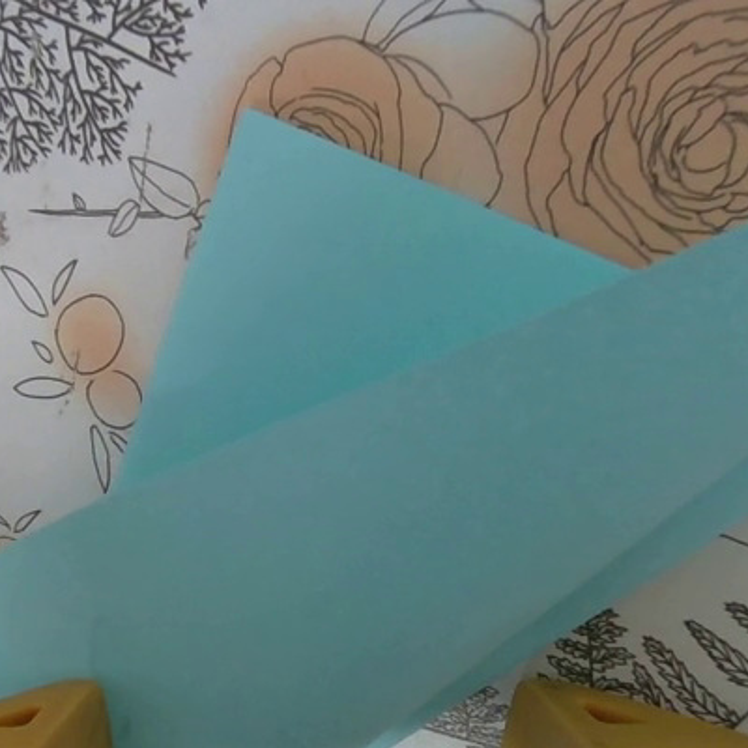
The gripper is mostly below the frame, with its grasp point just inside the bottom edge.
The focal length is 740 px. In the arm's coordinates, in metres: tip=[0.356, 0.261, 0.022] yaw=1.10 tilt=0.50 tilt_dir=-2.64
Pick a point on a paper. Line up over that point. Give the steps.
Paper: pixel (388, 496)
Spot straight below the gripper: (312, 716)
Error right in the picture ≈ 0.011 m
Error up in the picture ≈ 0.030 m
Picture right, in the arm's axes = (cos(yaw), sin(yaw)) = (cos(1.10), sin(1.10)) = (0.454, 0.891)
Picture up, in the arm's axes = (-sin(yaw), cos(yaw)) = (-0.891, 0.454)
Move = error right · picture right + error up · picture up = 0.011 · (0.454, 0.891) + 0.030 · (-0.891, 0.454) = (-0.022, 0.023) m
New position = tip + move = (0.356, 0.261) + (-0.022, 0.023) = (0.334, 0.284) m
Distance to move = √((-0.022)² + 0.023²) = 0.032 m
Lined up before the move (within 0.02 m)? 0.032 ≥ 0.02, so no
